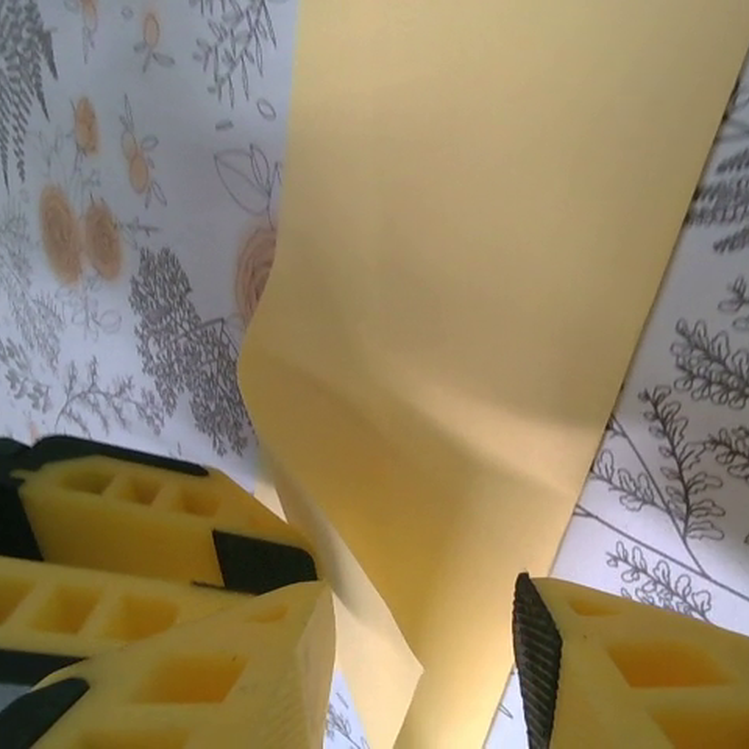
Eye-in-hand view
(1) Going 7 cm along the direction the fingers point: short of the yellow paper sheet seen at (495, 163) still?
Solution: No.
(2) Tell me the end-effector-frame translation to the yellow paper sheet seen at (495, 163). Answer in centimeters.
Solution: Right by 1.3 cm, up by 6.0 cm, forward by 4.6 cm.
